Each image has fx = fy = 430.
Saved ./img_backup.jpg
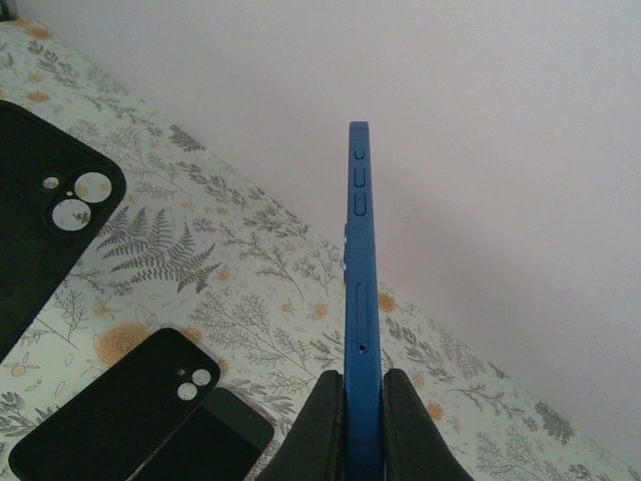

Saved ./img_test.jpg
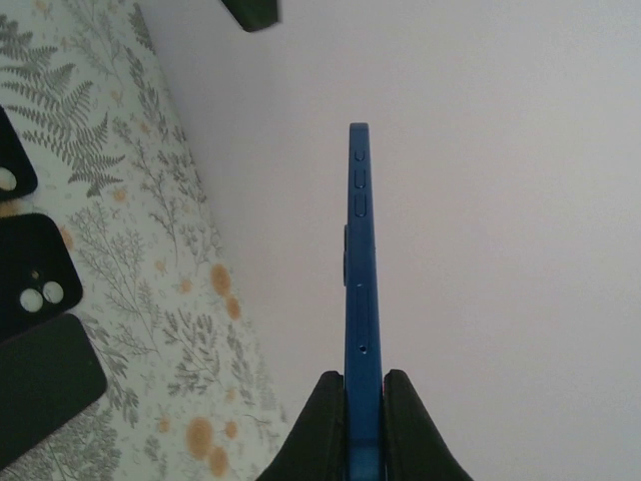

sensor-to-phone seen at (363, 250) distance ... 4.4 inches
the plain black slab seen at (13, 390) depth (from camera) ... 11.5 inches
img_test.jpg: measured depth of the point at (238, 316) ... 22.1 inches
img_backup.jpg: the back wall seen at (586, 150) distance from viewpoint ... 13.7 inches
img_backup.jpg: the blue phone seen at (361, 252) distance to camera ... 4.5 inches
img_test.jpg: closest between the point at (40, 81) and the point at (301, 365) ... The point at (40, 81)
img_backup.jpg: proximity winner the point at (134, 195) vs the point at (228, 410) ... The point at (228, 410)
